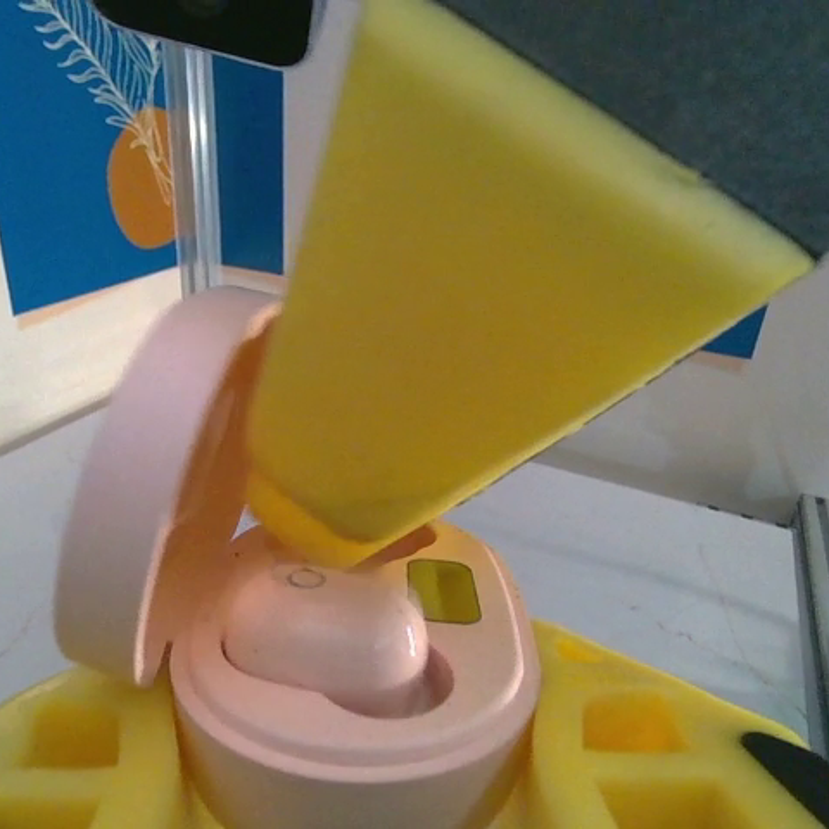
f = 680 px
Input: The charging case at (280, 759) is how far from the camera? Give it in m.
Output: About 0.057 m.
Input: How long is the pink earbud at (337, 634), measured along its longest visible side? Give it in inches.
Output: It's 0.8 in long.
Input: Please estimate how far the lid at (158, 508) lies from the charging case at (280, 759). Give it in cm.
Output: It comes to 2.4 cm.
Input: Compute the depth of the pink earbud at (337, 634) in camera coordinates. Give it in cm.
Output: About 6.6 cm from the camera.
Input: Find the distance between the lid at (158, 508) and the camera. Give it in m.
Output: I'd say 0.055 m.
